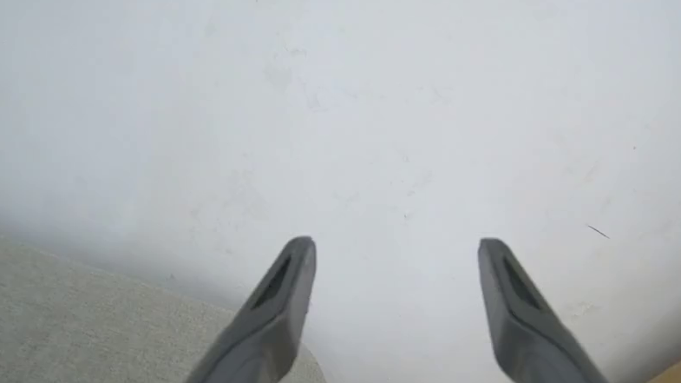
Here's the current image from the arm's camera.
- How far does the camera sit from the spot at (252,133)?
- 424 millimeters
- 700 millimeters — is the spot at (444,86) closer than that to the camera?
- Yes
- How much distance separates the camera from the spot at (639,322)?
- 560 millimeters
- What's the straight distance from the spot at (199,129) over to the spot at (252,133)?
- 48 millimeters
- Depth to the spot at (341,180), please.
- 449 millimeters
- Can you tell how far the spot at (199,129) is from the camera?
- 425 millimeters
